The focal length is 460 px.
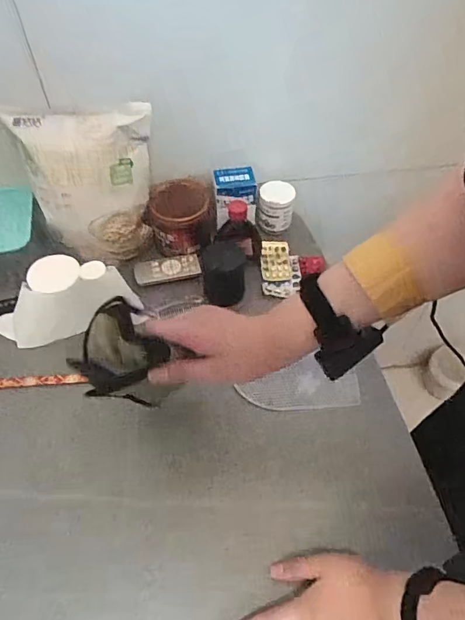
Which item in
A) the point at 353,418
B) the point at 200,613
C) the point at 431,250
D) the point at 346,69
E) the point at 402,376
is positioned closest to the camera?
the point at 431,250

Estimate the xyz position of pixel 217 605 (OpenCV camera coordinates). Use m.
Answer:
(-0.018, 0.350, 0.546)

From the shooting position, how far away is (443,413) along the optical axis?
0.752 m

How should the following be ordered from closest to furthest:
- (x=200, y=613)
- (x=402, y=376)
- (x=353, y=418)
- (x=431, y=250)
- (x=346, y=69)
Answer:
1. (x=431, y=250)
2. (x=200, y=613)
3. (x=353, y=418)
4. (x=346, y=69)
5. (x=402, y=376)

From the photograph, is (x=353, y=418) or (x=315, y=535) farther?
(x=353, y=418)

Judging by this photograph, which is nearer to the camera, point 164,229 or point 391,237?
point 391,237

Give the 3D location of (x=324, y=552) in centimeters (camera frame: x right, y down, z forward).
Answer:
(10.2, 27.0, 51.3)

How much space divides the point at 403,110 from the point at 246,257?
40.3 cm

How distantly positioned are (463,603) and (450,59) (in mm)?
773

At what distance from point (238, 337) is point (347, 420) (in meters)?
0.268

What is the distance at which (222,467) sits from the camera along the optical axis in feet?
2.017

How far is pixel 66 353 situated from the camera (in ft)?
2.315

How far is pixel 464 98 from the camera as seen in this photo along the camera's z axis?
2.690ft

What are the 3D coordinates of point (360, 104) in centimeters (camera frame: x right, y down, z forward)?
(22.3, -35.9, 80.4)

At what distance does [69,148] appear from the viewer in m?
0.654

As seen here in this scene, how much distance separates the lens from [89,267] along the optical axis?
66.7 centimetres

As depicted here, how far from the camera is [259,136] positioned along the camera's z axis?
0.837 m

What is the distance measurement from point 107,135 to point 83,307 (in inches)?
9.78

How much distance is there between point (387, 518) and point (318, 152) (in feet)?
2.102

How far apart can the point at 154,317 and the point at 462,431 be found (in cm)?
50.0

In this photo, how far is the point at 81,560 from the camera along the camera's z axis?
56.1 cm

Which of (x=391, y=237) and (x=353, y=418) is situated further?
(x=353, y=418)

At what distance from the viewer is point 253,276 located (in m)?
0.756
